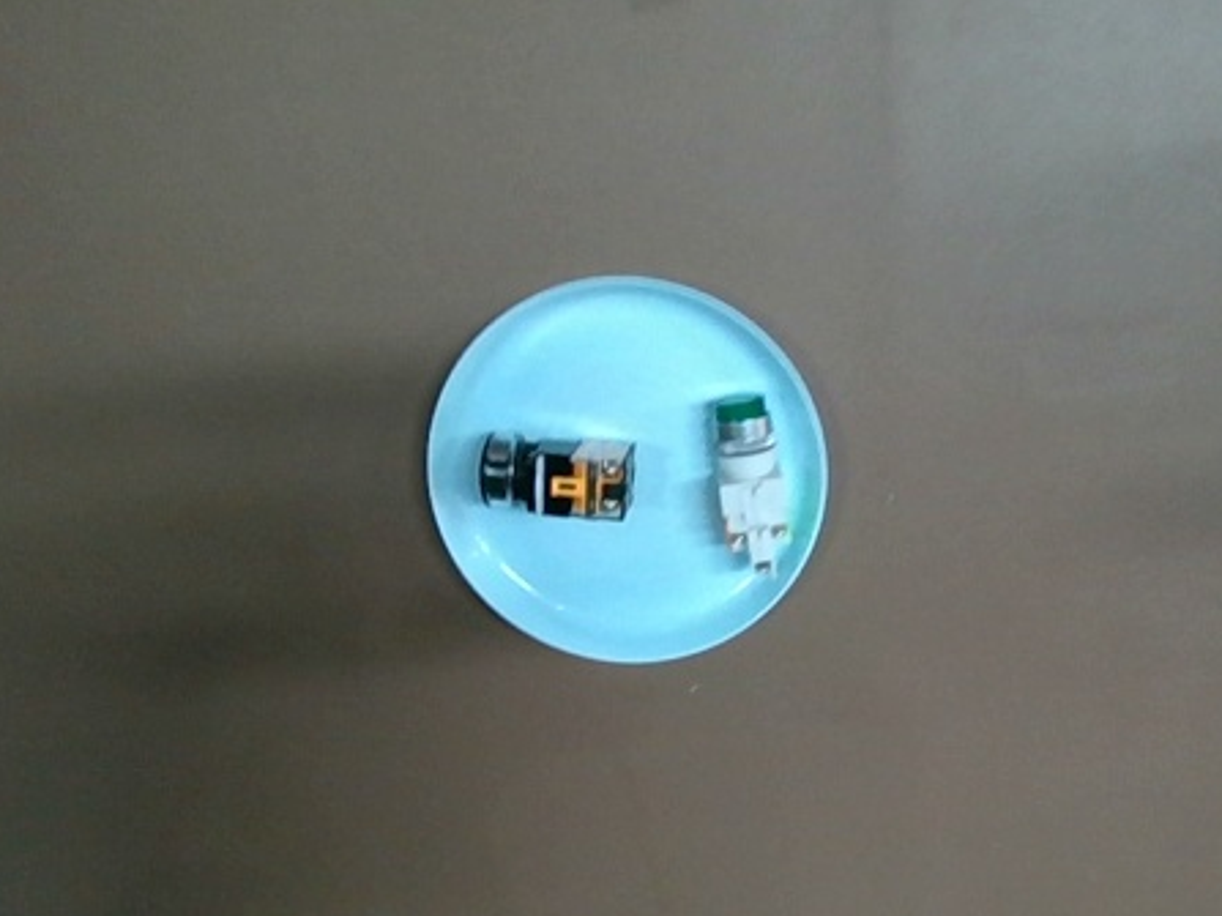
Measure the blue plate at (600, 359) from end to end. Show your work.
Real size ≈ 18.6 cm
Opposite edges: (427, 468), (826, 468)
Size in the image = 826 − 427 = 399 px
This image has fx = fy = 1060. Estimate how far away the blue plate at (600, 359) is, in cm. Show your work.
Depth = focal length × real size ÷ size in the image = 1060 × 18.6 ÷ 399 = 49.4 cm
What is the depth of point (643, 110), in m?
0.45
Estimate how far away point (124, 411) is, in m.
0.49
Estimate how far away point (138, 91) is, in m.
0.45
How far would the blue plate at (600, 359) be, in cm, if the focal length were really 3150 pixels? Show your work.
Depth = focal length × real size ÷ size in the image = 3150 × 18.6 ÷ 399 = 146.8 cm
